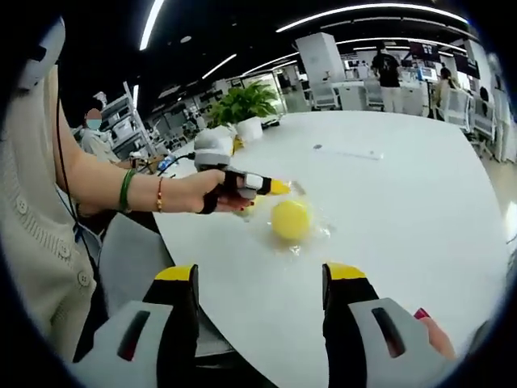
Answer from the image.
When handing tools across in bottom-to-top image order, which of the rounded yellow silicone block near (292,217) or the plant passes over first?
the rounded yellow silicone block
Plotting raw top-origin pixel (x, y) centers on a standard y-up chart, which point sits nearer the chart's bottom, the plant or the rounded yellow silicone block near (292,217)?
the plant
